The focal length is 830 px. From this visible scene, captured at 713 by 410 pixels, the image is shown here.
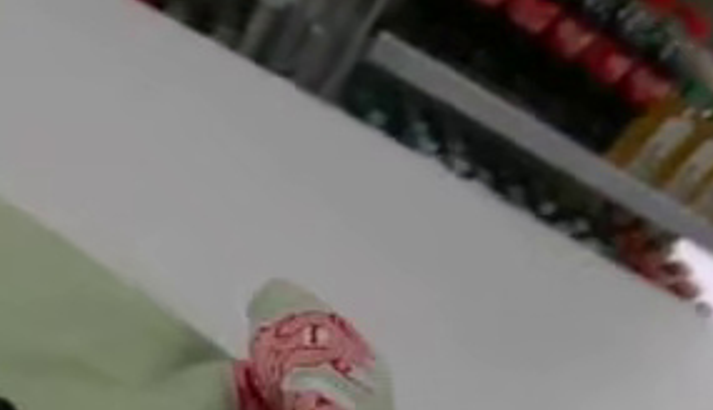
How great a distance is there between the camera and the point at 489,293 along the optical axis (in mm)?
485

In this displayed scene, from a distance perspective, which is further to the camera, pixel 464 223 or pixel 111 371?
pixel 464 223

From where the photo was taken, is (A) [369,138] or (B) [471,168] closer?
(A) [369,138]

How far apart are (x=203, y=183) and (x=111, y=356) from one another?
13.6 cm

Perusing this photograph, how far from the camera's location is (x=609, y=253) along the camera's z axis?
1413 mm

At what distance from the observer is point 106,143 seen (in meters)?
0.370

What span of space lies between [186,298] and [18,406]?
8.6cm

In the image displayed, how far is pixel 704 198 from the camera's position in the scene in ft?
4.310

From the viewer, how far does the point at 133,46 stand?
45.9 cm

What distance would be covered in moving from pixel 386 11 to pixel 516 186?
53.1 centimetres

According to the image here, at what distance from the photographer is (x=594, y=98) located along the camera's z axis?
3.984ft

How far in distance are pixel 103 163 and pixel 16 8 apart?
0.385 feet

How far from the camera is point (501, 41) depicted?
1154mm

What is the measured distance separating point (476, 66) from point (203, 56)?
28.35 inches

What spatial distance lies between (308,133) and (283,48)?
569 mm

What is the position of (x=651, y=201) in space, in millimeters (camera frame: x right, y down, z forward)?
(444, -3, 1289)

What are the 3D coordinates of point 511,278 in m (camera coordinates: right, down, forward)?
(0.095, 0.047, 0.518)

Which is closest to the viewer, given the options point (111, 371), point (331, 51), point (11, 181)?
point (111, 371)

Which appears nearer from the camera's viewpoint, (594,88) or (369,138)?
(369,138)

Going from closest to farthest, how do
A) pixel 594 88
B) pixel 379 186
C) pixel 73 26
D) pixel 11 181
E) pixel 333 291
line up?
pixel 11 181, pixel 333 291, pixel 73 26, pixel 379 186, pixel 594 88

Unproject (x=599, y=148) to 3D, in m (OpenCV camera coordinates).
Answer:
(0.355, -0.080, 1.257)

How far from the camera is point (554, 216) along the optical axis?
144.0 centimetres

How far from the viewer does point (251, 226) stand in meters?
0.387
